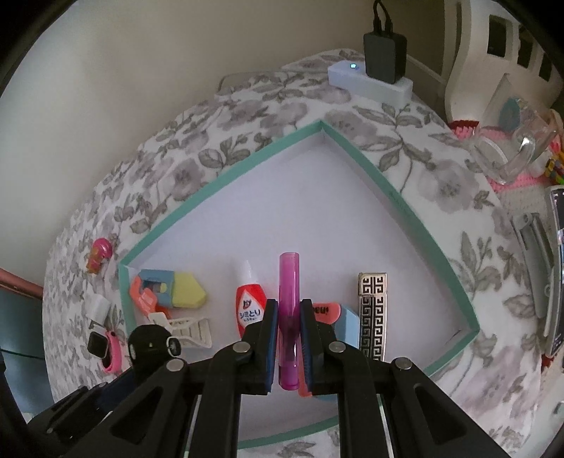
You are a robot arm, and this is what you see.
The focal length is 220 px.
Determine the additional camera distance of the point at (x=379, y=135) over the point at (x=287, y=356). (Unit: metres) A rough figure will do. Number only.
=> 0.09
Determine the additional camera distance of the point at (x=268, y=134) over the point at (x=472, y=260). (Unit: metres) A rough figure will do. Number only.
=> 0.10
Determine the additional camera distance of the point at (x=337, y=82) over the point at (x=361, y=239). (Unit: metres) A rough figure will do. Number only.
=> 0.06
